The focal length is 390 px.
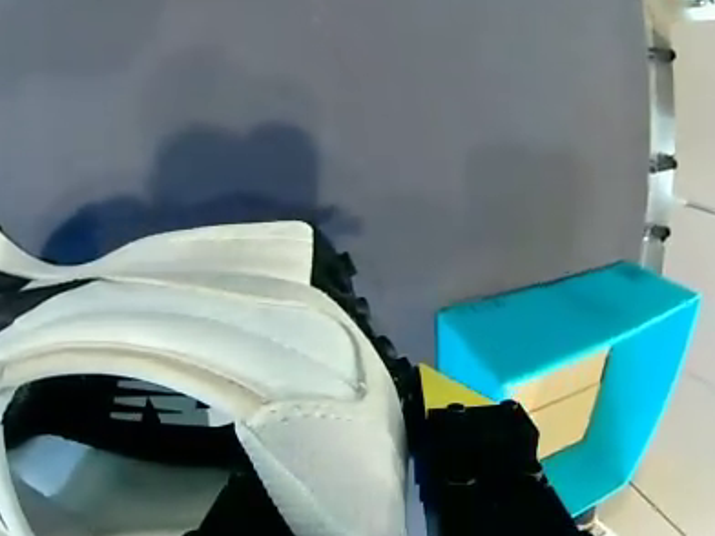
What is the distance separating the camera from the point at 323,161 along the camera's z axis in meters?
0.326

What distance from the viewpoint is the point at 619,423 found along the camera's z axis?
478mm

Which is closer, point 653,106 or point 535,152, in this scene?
point 535,152

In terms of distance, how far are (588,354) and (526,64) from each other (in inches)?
11.49

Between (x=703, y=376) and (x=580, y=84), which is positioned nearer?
(x=580, y=84)

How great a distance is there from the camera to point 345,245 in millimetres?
358

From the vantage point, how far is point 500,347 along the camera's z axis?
0.325 meters

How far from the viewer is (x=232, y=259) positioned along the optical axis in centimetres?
11.5

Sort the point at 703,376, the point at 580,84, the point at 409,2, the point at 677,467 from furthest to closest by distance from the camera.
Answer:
the point at 677,467
the point at 703,376
the point at 580,84
the point at 409,2

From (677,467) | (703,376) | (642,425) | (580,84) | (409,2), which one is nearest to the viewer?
(409,2)

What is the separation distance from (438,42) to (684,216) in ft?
5.448

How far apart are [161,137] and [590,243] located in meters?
0.490

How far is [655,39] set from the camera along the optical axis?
1.118m

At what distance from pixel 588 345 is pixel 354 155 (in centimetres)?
27.1

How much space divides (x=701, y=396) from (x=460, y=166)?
74.87 inches

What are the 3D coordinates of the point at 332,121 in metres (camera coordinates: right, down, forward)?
(-0.023, -0.126, 0.315)

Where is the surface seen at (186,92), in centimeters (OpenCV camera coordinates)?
(-14.9, -14.5, 28.1)

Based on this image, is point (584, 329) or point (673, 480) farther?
point (673, 480)

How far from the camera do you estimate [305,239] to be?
127mm

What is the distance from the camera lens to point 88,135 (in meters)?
0.272

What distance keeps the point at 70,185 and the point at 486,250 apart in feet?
1.401

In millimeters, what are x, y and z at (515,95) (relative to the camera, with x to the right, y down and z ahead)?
(158, -172, 336)

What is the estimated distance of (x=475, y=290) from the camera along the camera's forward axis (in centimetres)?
40.6
